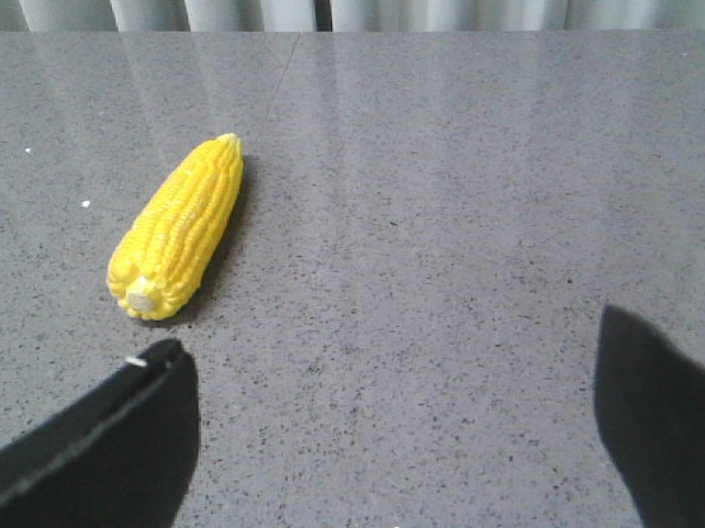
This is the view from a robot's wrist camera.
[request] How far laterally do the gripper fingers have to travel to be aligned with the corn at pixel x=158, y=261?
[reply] left by 13 cm
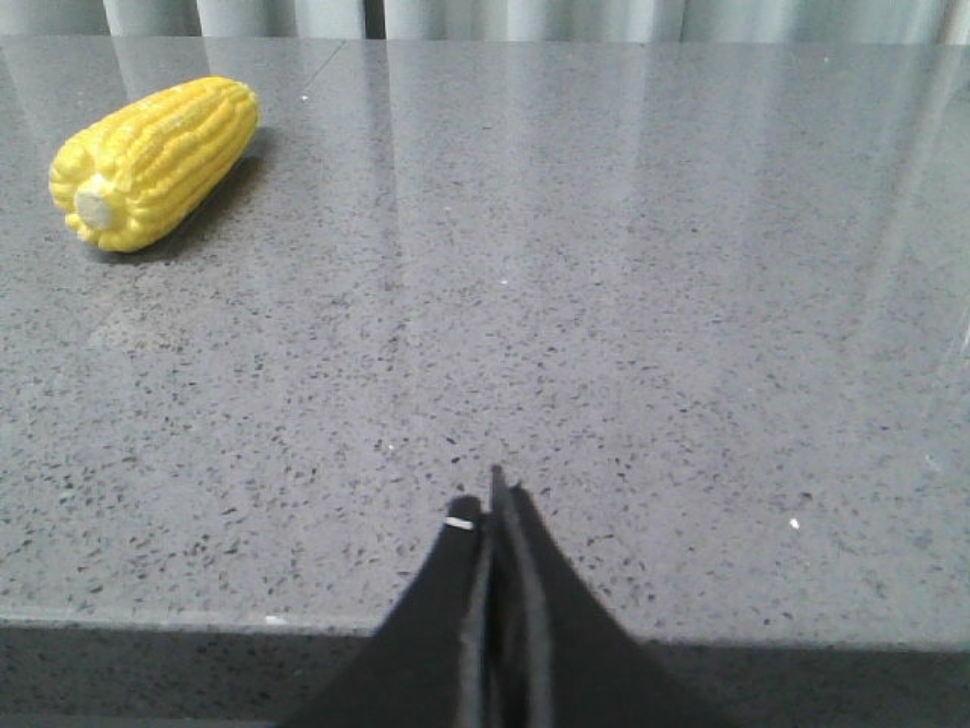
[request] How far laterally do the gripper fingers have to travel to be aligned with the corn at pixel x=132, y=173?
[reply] left by 14 cm
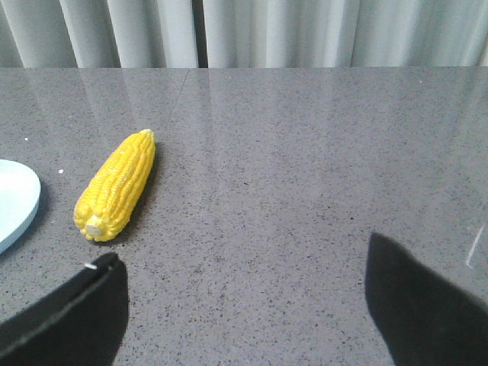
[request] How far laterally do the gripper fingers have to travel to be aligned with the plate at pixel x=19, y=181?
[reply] left by 26 cm
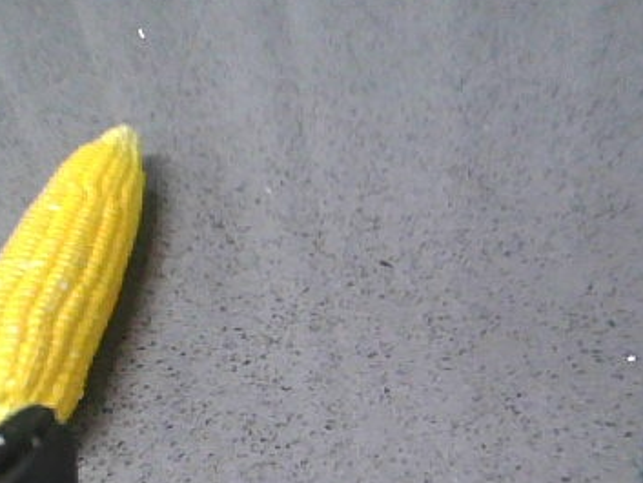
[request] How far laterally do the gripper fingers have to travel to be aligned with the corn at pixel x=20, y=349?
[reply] left by 12 cm
